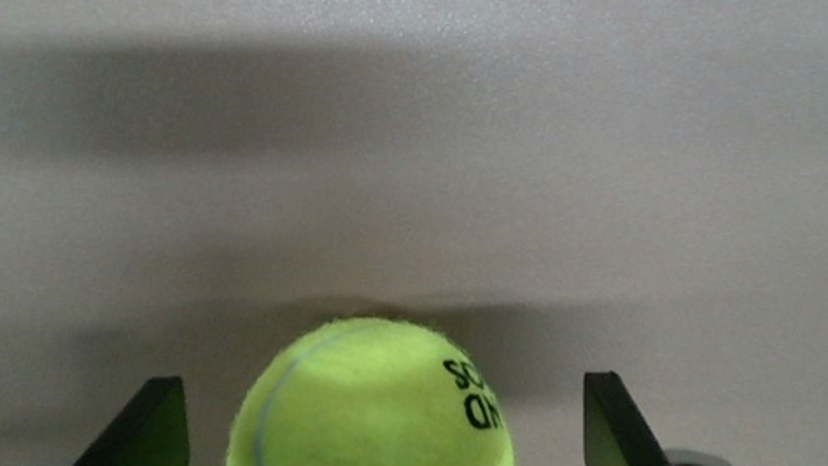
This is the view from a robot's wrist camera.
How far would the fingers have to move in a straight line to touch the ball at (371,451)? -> The gap is 26 mm.
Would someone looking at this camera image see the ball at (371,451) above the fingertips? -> No.
